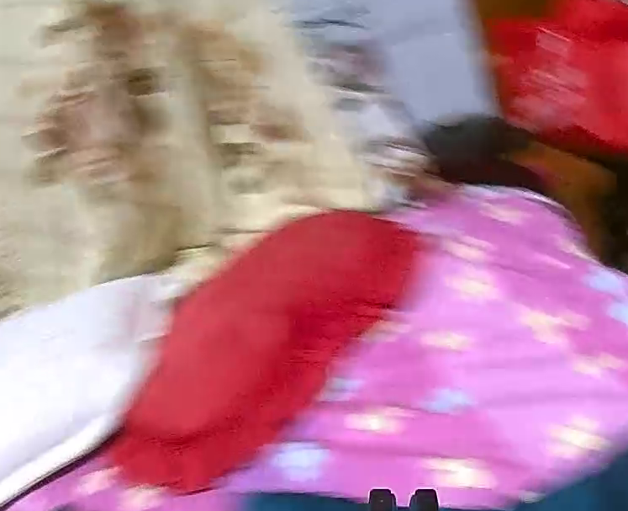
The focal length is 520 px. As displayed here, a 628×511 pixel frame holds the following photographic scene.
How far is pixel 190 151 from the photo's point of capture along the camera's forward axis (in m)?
0.847

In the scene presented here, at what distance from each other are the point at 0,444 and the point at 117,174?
0.429m

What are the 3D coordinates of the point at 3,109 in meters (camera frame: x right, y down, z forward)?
(-0.516, -0.270, 0.734)

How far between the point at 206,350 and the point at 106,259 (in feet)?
1.356

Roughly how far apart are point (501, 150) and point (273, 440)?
0.790 meters

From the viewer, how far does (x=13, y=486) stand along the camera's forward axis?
1.727 feet

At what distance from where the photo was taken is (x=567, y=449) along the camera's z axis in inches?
13.22

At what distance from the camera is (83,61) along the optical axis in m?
0.721

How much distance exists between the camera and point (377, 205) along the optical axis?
0.773 m

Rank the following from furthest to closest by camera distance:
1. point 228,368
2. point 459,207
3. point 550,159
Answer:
point 550,159, point 459,207, point 228,368

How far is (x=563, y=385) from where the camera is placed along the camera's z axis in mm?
387

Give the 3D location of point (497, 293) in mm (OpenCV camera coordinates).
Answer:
(185, 35, 505)

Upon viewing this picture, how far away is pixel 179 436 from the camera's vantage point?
0.471m

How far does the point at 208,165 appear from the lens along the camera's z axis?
0.851 metres

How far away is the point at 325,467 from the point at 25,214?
0.705 meters

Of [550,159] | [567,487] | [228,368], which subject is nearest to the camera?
[567,487]

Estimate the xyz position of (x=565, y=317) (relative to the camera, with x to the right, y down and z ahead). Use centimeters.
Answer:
(23.6, 5.2, 44.7)

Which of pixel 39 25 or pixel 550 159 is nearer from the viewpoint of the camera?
pixel 39 25

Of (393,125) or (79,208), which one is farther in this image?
(393,125)

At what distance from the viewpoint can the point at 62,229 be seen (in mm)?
832

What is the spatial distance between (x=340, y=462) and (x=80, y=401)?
33.2cm

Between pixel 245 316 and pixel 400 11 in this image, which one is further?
pixel 400 11

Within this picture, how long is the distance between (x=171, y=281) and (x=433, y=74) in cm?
67.5
